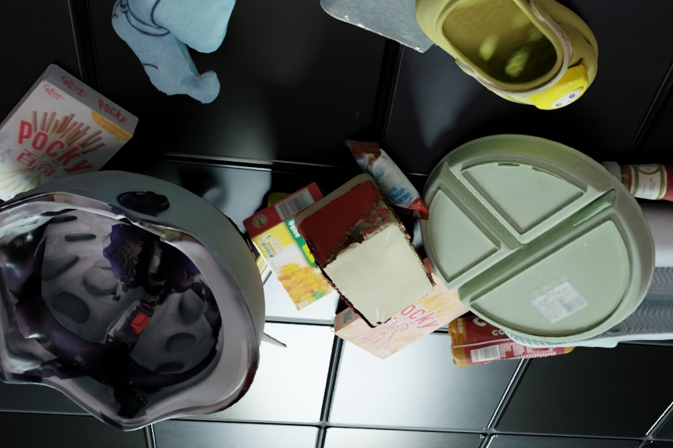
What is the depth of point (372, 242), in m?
0.63
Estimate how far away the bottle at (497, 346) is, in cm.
82.3
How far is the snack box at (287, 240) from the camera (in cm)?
69.4
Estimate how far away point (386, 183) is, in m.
0.65
